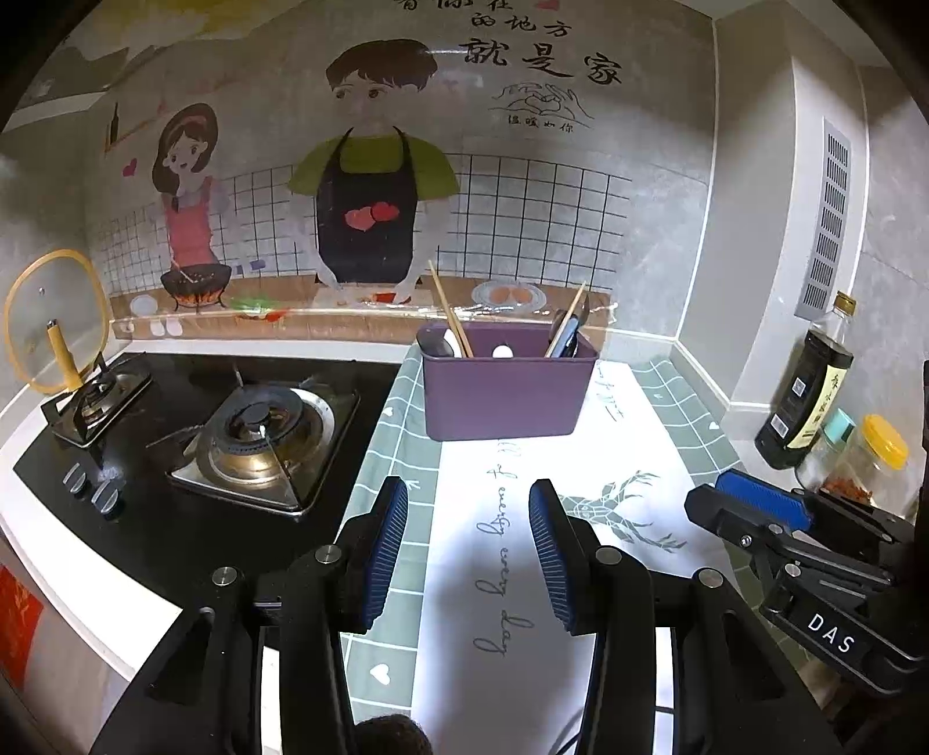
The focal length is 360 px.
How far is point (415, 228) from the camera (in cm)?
49.5
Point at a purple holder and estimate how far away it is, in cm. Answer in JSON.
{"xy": [527, 394], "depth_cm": 37.7}
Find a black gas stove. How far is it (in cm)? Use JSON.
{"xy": [208, 462], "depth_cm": 32.5}
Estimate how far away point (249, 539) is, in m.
0.26
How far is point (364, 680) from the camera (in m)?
0.18
